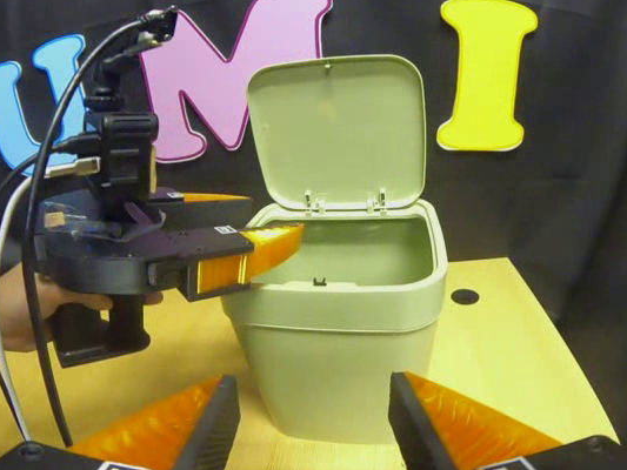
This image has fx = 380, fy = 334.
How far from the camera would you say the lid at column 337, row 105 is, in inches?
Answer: Approx. 14.9 inches.
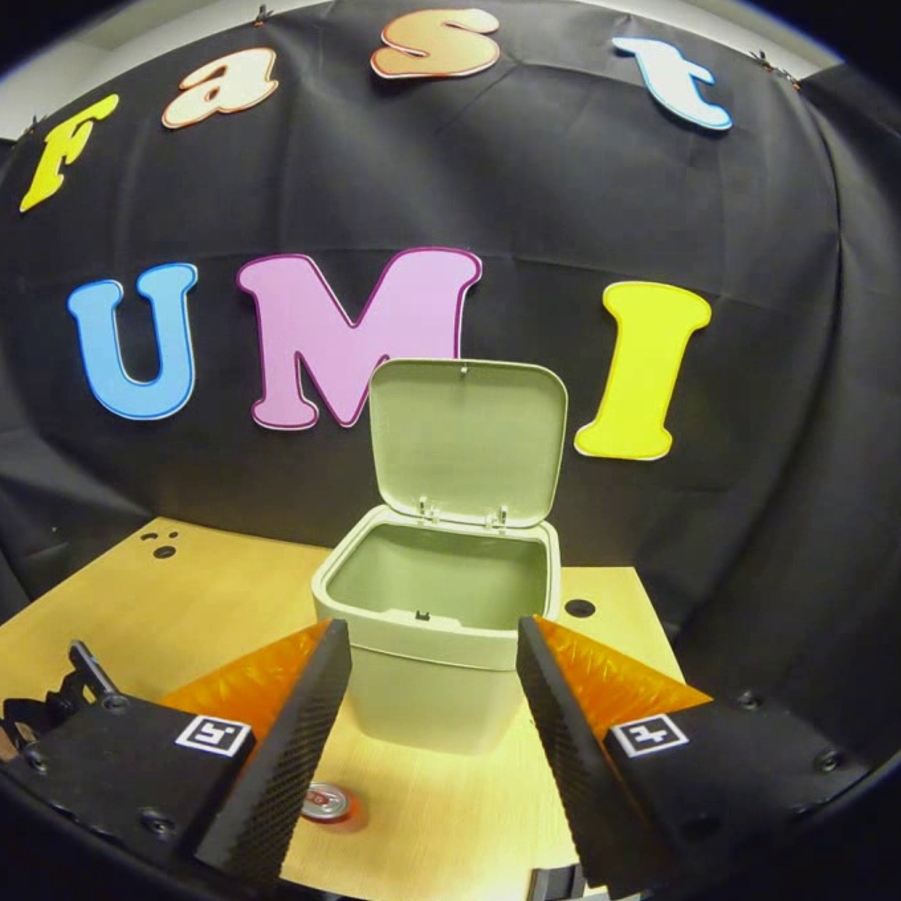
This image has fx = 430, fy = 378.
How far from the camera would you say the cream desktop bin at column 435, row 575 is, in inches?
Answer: Approx. 19.6 inches.
